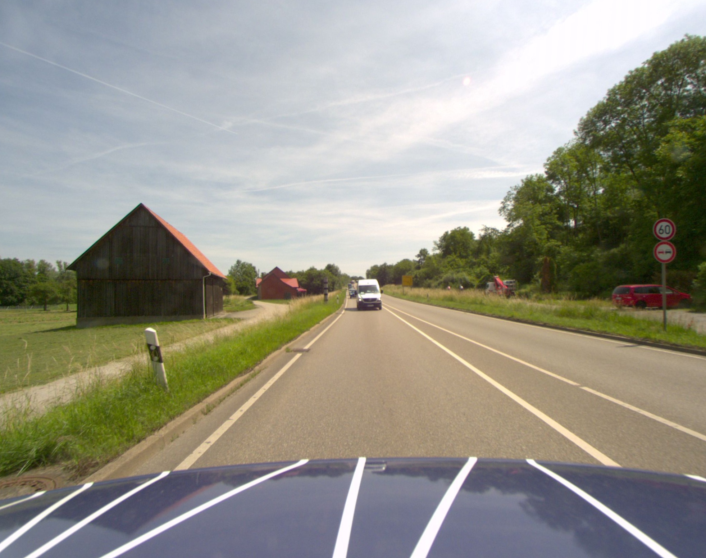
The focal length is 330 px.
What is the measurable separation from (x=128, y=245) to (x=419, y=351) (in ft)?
102

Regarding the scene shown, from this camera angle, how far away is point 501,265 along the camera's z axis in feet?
174

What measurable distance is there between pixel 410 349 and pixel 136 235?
30569 millimetres

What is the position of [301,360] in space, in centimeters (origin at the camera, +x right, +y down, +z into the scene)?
(-125, 202, 804)

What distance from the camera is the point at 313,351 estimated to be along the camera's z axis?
30.3 feet

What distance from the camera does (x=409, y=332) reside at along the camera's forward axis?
41.1ft

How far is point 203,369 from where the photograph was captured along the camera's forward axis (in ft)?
20.5

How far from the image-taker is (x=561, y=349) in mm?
8399

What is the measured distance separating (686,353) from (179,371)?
1076 cm

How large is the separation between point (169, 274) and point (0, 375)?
63.6ft

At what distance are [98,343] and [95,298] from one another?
12086 millimetres

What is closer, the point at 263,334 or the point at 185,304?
the point at 263,334

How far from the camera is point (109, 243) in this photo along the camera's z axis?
2990cm

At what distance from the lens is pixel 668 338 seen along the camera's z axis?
26.4ft

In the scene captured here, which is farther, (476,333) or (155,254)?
(155,254)

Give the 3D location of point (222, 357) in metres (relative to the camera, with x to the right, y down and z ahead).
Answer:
(-2.81, 1.72, 7.12)

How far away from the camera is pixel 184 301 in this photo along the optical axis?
31.1 m

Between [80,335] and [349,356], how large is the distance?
84.3ft

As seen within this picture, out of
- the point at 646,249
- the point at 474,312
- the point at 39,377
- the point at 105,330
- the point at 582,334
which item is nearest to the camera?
the point at 582,334

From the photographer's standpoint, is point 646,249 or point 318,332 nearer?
point 318,332

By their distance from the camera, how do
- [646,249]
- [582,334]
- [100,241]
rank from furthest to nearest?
[646,249] → [100,241] → [582,334]

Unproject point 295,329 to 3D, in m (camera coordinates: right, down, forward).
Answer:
(-2.15, 1.94, 12.39)

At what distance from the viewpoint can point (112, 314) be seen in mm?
29675
